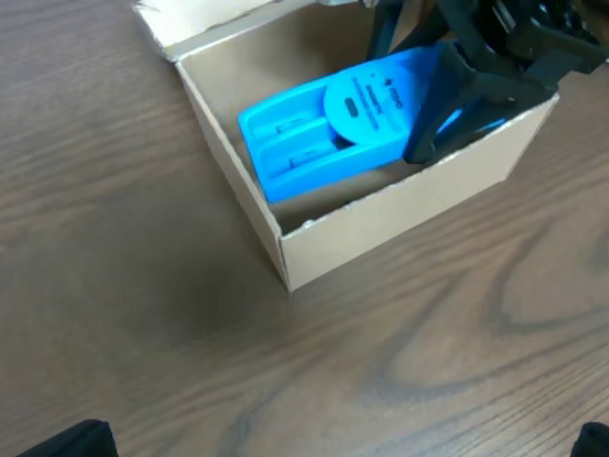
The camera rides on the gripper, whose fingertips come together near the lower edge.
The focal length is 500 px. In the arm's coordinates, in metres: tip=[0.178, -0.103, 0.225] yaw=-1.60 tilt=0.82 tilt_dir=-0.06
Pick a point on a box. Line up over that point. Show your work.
Box: at (249, 47)
Where the gripper would land: (325, 455)
Gap right in the picture ≈ -0.054 m
Gap up in the picture ≈ 0.250 m
Picture right, in the arm's axes = (cos(yaw), sin(yaw)) = (cos(-1.60), sin(-1.60)) = (-0.029, -1.000)
Picture up, in the arm's axes = (-sin(yaw), cos(yaw)) = (1.000, -0.029)
Move = gap right × picture right + gap up × picture up = -0.054 × (-0.029, -1.000) + 0.250 × (1.000, -0.029) = (0.252, 0.047) m
New position = tip + move = (0.178, -0.103) + (0.252, 0.047) = (0.430, -0.056) m
Distance to move = √(0.252² + 0.047²) = 0.256 m
Lined up already (within 0.02 m)? 0.256 ≥ 0.02, so no
